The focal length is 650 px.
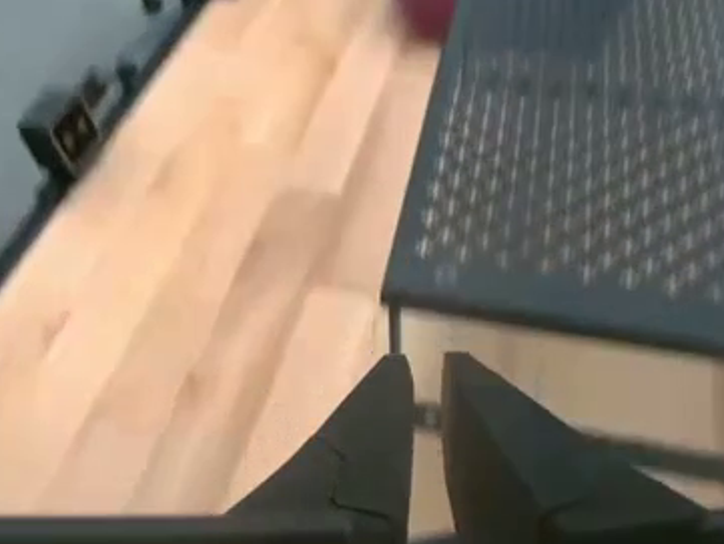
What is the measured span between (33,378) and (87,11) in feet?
6.988

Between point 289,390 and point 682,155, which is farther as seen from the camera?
point 289,390

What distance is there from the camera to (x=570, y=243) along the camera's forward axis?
0.848 ft

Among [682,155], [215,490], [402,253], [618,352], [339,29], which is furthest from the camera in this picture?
[339,29]

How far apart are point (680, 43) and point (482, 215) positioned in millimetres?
162

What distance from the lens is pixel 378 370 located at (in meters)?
0.094

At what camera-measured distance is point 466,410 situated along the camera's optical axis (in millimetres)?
88

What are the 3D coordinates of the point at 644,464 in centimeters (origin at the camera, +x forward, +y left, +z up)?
(34.1, -15.0, -10.2)

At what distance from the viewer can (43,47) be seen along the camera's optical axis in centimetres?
205.5

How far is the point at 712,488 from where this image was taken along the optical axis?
0.332 m

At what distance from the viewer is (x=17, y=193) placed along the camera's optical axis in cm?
166.0

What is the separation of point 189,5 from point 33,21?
1.872 metres

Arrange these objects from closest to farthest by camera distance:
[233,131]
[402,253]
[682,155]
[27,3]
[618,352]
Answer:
[402,253], [682,155], [618,352], [233,131], [27,3]

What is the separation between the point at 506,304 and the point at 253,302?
21.0cm

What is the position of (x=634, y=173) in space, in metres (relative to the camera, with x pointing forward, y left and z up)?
(0.280, -0.118, 0.043)

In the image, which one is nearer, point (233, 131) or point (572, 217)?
point (572, 217)

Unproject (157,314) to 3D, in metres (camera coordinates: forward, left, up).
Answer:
(0.412, 0.129, -0.027)

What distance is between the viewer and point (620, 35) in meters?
0.338

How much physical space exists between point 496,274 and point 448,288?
0.020 meters

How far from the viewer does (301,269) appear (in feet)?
1.403

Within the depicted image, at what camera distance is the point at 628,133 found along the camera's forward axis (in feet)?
0.968

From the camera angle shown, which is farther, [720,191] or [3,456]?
[3,456]

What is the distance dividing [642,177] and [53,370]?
0.342 metres
